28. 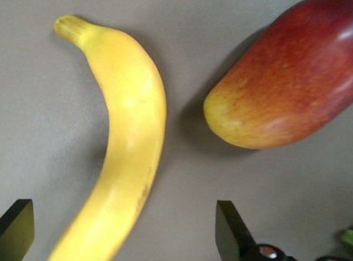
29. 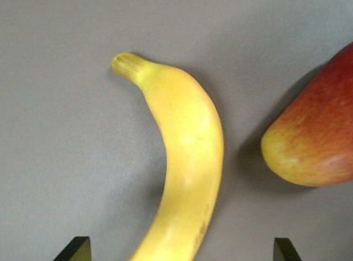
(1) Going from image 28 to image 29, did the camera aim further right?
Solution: no
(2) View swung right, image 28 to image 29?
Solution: no
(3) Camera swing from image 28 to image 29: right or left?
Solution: left
